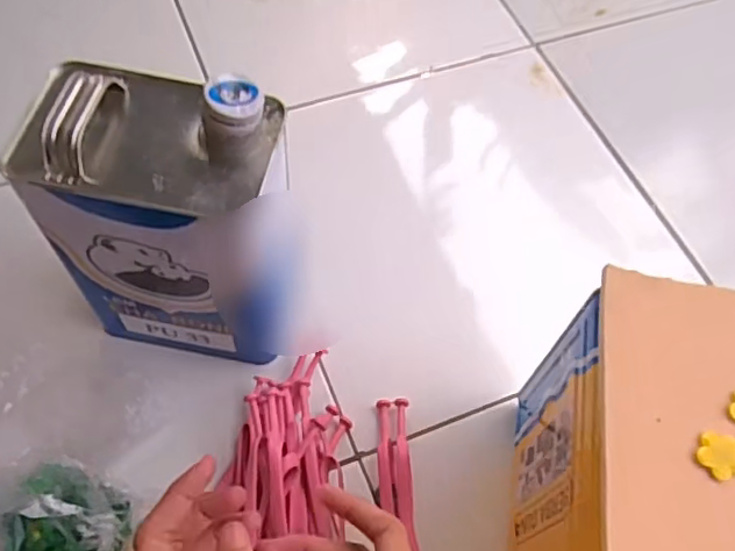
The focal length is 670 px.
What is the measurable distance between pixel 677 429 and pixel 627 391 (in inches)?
1.21

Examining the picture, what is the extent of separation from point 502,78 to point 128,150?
49.2 centimetres

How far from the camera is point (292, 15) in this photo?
0.833 metres

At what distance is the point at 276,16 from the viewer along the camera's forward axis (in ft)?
2.726

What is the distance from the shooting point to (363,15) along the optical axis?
83.8 cm

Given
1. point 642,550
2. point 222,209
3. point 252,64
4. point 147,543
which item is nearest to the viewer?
point 147,543

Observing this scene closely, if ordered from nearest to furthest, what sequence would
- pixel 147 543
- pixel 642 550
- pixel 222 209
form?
1. pixel 147 543
2. pixel 642 550
3. pixel 222 209

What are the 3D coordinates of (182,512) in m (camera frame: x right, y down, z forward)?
(-0.083, 0.105, 0.298)

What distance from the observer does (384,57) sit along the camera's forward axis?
2.606 feet

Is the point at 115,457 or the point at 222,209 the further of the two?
the point at 115,457

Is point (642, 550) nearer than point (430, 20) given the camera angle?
Yes

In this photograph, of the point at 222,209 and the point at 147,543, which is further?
the point at 222,209

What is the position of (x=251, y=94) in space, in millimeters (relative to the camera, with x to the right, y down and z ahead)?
(-73, -115, 424)

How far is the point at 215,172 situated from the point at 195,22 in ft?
1.523

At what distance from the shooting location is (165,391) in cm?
57.6

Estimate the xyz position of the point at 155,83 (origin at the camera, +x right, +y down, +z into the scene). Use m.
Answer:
(-0.149, -0.135, 0.469)

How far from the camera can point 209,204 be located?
420 mm

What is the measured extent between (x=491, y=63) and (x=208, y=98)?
1.556 feet

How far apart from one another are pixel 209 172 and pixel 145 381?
229 millimetres

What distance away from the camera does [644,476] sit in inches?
13.26

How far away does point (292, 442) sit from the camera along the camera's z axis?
0.554 m

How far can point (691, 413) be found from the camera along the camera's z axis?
356 mm

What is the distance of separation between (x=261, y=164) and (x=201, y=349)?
21.8 centimetres
